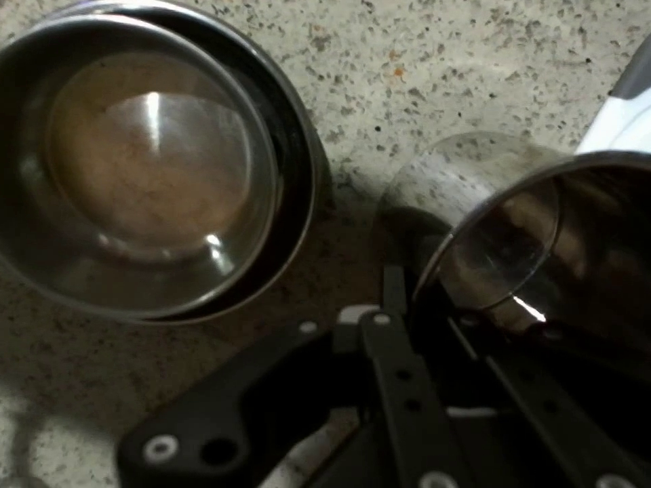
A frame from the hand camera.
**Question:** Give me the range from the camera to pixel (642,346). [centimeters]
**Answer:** 17.9cm

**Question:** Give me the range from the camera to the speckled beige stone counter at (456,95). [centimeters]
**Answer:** 21.4cm

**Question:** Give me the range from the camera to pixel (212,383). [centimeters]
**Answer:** 10.0cm

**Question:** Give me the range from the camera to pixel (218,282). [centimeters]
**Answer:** 19.3cm

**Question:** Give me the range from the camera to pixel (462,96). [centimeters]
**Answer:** 21.5cm

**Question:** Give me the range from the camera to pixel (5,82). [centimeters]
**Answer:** 16.6cm

